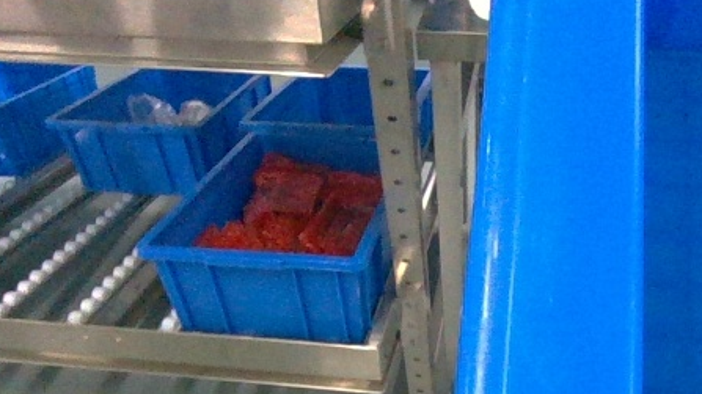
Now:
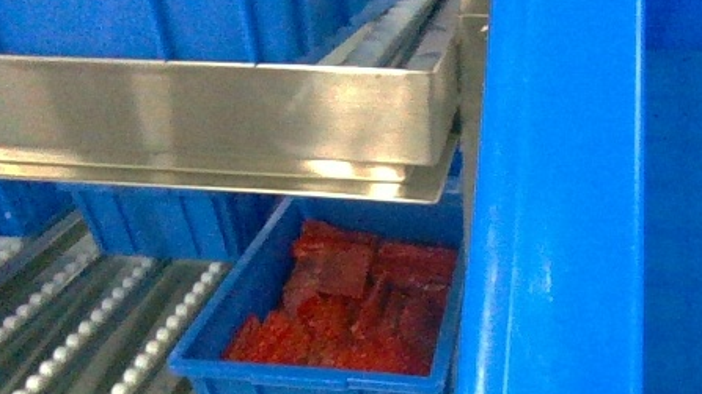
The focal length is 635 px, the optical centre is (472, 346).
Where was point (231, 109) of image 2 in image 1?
out of view
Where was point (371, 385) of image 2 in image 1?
[304, 263]
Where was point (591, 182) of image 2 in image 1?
moved
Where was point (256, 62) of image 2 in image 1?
out of view
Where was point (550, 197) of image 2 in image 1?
moved
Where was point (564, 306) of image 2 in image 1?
moved
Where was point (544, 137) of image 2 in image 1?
moved
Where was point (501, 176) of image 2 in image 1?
moved
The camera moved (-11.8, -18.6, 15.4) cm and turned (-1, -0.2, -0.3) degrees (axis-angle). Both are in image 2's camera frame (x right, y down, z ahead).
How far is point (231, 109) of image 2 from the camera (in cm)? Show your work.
Same point in image 1: out of view, so can't triangulate
Depth by eye ≈ 47.5 cm
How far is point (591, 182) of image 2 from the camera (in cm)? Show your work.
Same point in image 1: it moved, so can't triangulate
Depth by eye ≈ 7.3 cm
